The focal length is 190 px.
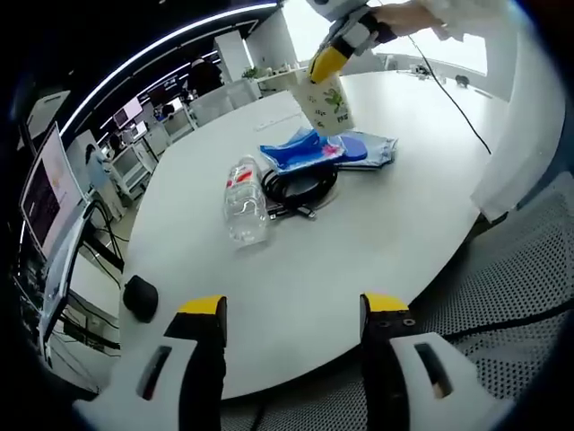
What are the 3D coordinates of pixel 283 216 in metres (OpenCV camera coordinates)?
(-0.013, 0.004, 0.260)

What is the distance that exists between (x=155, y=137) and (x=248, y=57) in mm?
3850

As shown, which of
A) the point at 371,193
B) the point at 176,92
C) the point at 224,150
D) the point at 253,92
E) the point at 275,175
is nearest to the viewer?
the point at 371,193

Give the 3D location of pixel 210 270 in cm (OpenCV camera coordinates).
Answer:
(-11.1, 7.6, 22.7)

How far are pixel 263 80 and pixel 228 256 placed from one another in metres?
3.605

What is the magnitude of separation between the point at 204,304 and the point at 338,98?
0.778 feet

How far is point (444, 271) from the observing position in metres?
0.148

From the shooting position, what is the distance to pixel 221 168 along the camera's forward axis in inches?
16.76

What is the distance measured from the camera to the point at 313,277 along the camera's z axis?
19.0cm

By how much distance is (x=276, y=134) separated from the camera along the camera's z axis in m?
0.480

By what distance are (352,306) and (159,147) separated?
5094mm

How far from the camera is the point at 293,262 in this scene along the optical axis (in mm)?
208

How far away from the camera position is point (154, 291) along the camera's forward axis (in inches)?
8.41

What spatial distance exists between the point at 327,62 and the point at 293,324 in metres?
0.274

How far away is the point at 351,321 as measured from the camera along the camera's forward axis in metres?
0.147

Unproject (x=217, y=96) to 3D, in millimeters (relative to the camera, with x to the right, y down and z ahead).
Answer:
(-521, -804, 1041)

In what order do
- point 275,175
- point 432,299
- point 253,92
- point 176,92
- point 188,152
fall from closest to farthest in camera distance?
point 432,299, point 275,175, point 188,152, point 253,92, point 176,92

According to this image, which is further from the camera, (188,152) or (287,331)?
(188,152)

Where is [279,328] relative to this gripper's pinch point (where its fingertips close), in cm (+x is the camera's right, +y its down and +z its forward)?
(-1.1, 6.1, 3.6)

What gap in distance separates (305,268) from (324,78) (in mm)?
214

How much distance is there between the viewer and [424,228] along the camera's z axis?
18.8 centimetres

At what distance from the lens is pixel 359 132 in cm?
34.7

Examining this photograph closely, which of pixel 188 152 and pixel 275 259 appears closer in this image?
pixel 275 259

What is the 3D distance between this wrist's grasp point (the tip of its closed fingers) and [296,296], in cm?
6.5

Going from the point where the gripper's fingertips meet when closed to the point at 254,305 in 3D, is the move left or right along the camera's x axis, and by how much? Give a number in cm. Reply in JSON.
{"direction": "left", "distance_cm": 3.9}

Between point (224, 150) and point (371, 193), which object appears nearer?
point (371, 193)

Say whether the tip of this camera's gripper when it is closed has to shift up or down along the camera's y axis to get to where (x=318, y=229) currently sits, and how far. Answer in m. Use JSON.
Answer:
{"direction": "up", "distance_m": 0.032}
